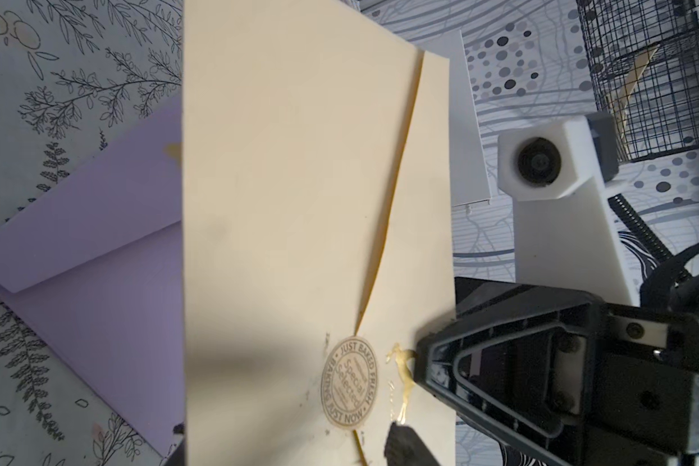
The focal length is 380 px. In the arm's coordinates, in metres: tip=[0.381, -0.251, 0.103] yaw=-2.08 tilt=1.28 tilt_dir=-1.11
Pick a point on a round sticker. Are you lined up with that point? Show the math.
Round sticker: at (351, 396)
Spot straight below the gripper: (286, 444)
Offset right in the image ≈ 0.022 m
Offset up in the image ≈ 0.011 m
Image right, in the arm's axes = (cos(yaw), sin(yaw)) = (cos(-2.08), sin(-2.08)) = (-0.487, -0.873)
Image up, in the arm's axes = (-sin(yaw), cos(yaw)) = (0.873, -0.487)
Move = offset right × image right + offset up × image up = 0.022 × (-0.487, -0.873) + 0.011 × (0.873, -0.487) = (-0.001, -0.025) m
Target = tip + move = (0.381, -0.251) + (-0.001, -0.025) = (0.380, -0.276) m
Length of the move = √((-0.001)² + (-0.025)²) = 0.025 m
Lined up (within 0.02 m)? 0.025 ≥ 0.02, so no
